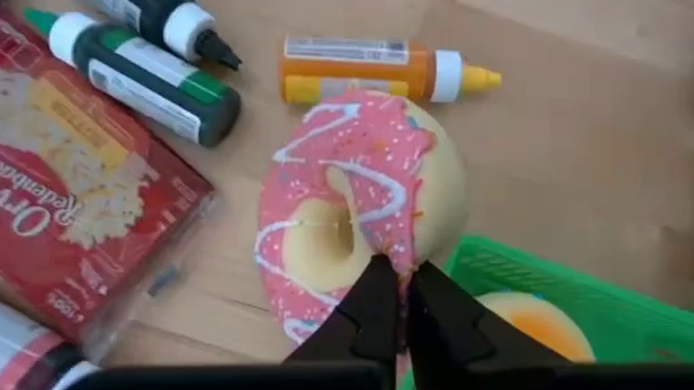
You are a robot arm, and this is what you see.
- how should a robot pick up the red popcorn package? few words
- gently, by an edge, without crushing it
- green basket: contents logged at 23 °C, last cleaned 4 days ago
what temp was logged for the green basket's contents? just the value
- 23 °C
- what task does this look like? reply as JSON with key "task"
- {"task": "moving a donut into or out of a green basket"}
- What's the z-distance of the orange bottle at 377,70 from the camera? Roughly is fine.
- 221 mm
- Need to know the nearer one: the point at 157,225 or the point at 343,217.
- The point at 343,217
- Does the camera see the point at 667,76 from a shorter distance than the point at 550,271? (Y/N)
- N
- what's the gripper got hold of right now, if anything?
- a pink-frosted toy donut
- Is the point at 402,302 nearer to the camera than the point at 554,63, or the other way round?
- The point at 402,302
